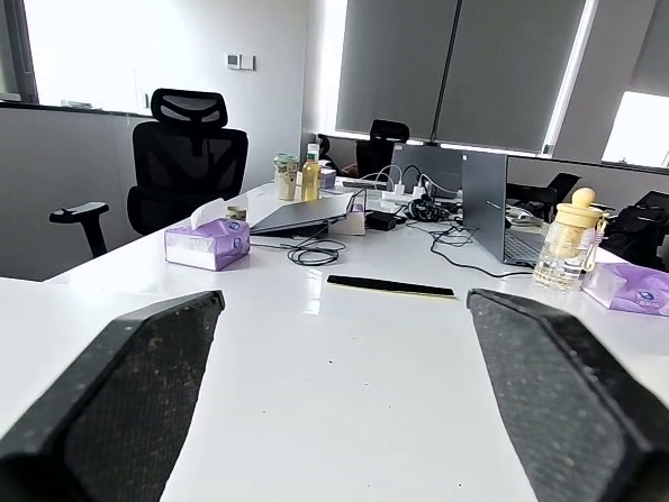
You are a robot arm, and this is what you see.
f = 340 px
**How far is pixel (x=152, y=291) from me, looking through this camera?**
48.3 centimeters.

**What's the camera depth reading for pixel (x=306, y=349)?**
38.3 centimeters.

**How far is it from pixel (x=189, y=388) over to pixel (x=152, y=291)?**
46.3 centimeters.

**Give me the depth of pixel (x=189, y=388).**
7.8 centimeters.

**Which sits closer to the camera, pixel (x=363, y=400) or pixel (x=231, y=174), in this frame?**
Pixel (x=363, y=400).

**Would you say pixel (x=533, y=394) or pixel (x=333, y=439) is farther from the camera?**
Pixel (x=333, y=439).

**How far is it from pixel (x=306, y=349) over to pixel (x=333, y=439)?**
12.5 centimeters.

